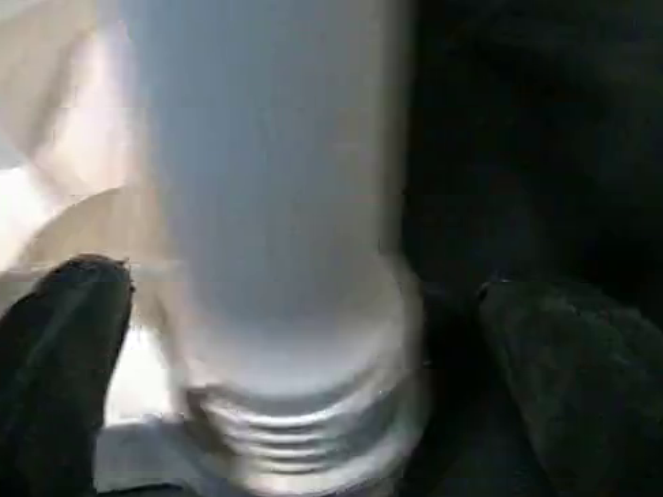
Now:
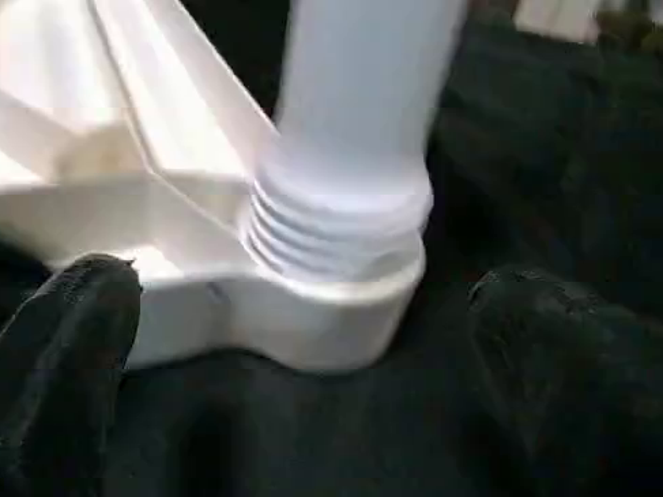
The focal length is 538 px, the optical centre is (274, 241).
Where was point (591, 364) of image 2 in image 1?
on the gripper
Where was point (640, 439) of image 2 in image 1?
on the gripper
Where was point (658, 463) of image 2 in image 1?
on the gripper
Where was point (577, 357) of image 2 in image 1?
on the gripper
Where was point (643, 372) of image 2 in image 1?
on the gripper
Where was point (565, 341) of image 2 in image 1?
on the gripper
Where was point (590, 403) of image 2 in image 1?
on the gripper
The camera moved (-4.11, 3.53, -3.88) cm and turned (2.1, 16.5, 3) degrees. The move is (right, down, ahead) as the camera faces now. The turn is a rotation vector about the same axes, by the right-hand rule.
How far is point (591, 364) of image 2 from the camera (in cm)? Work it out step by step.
Match in image 1: it moves with the camera, so can't triangulate
Depth: about 7.0 cm
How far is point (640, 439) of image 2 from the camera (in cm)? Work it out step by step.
Match in image 1: it moves with the camera, so can't triangulate
Depth: about 6.2 cm
